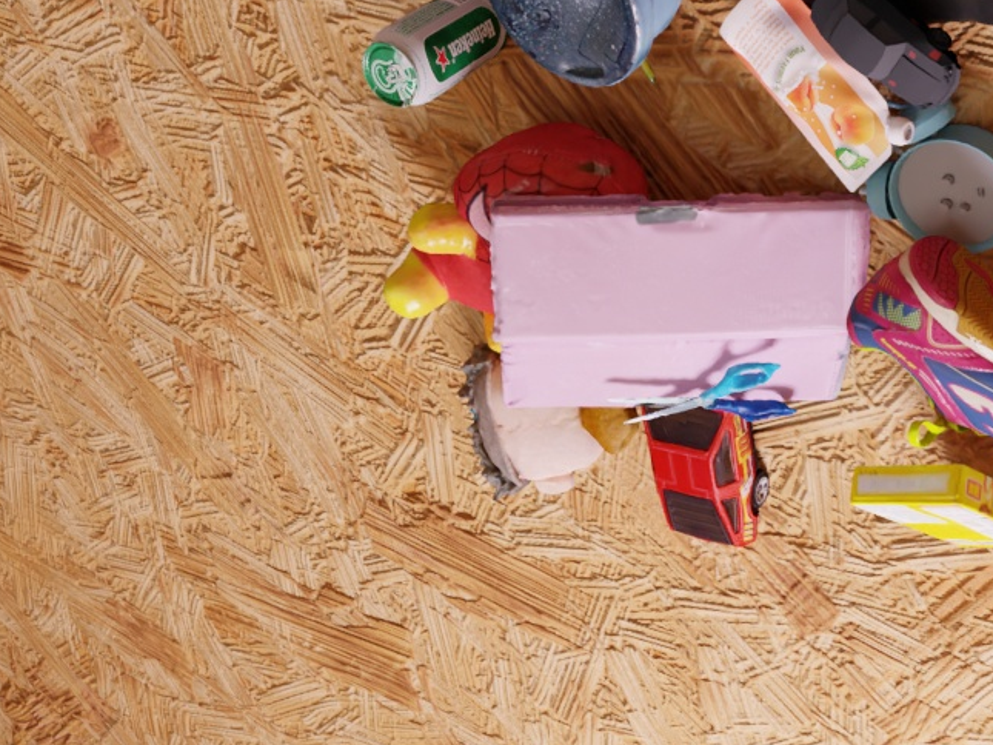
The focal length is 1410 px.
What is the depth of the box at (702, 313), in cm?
88.9
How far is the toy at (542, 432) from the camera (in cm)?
106.6
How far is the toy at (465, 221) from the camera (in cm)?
95.6
